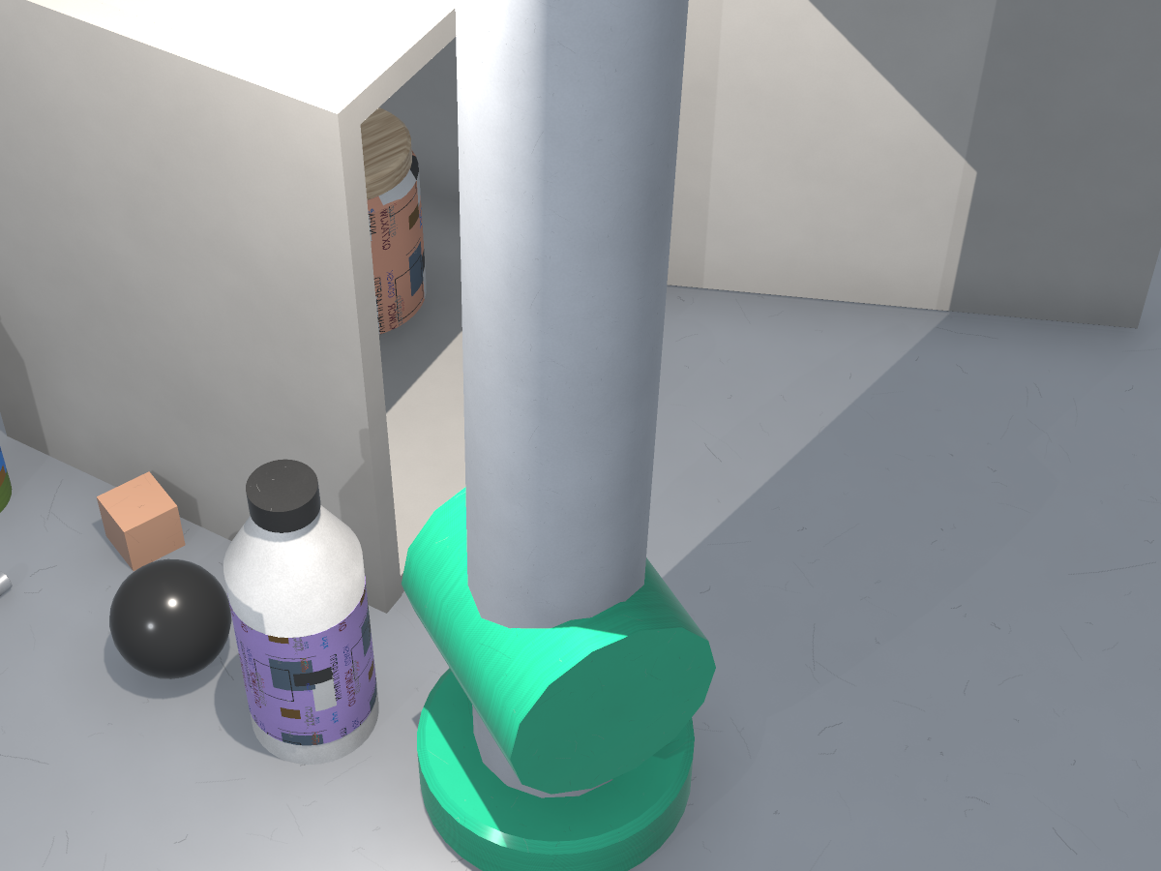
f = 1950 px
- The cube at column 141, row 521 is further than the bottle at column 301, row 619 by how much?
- 140 mm
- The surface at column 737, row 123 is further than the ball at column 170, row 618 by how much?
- 150 mm
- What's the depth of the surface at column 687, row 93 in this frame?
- 1040 mm
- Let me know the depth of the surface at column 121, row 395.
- 964 mm
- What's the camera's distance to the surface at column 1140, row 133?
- 1020 mm
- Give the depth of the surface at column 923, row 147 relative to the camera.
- 1045 mm
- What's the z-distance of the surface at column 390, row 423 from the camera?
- 1041 mm
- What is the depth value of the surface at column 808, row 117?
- 1041 mm
